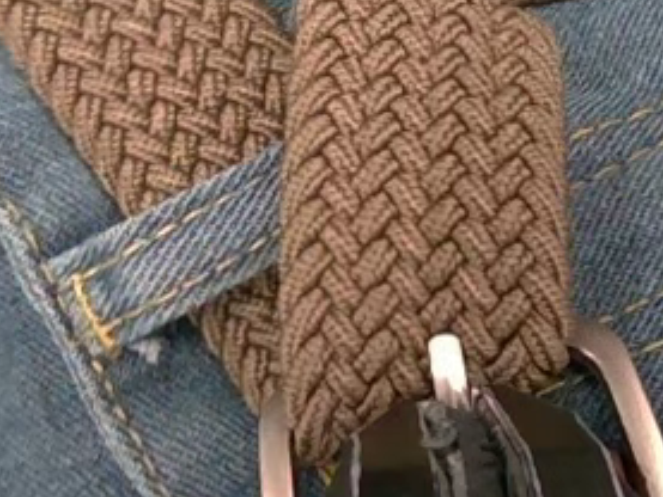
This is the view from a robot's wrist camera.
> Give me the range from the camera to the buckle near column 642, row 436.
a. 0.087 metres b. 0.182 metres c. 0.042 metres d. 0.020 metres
a
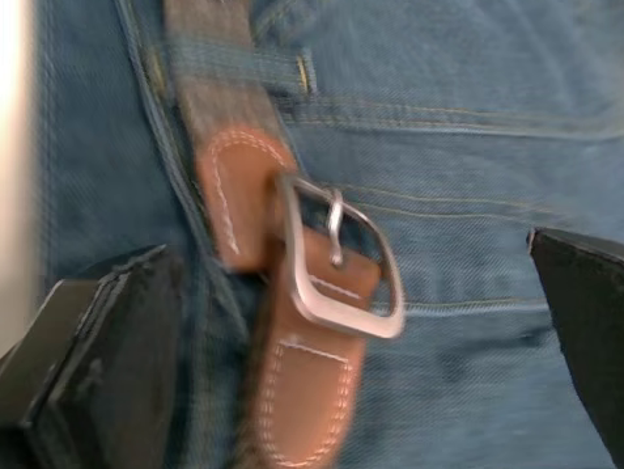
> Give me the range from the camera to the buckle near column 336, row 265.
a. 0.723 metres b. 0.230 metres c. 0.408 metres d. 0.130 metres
d
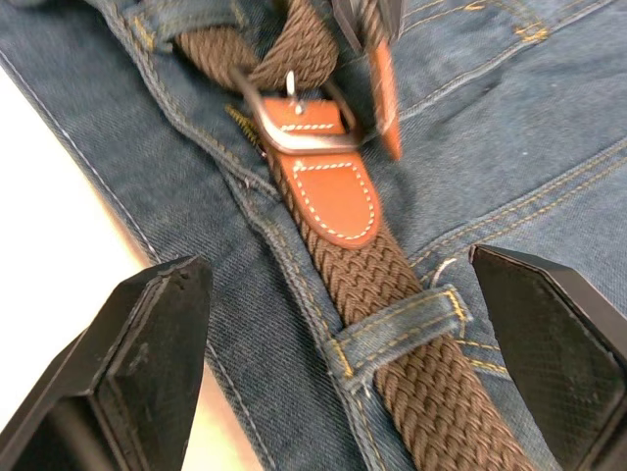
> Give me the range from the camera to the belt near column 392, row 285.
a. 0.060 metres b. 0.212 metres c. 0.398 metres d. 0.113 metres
d
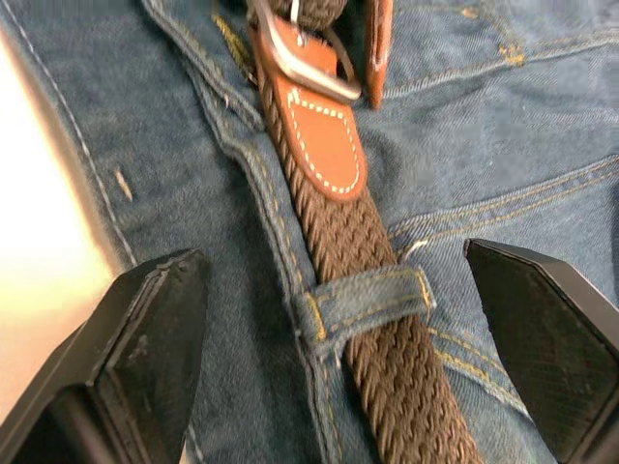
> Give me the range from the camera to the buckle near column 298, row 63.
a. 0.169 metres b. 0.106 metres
b
